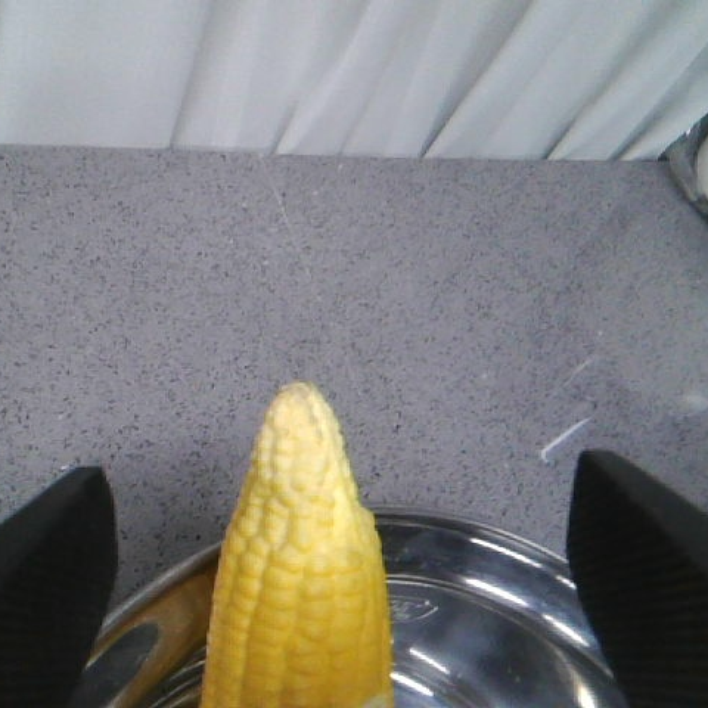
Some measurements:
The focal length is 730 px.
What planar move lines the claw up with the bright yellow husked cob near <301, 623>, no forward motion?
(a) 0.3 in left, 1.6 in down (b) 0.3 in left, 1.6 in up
a
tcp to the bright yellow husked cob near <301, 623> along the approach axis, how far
0.7 in
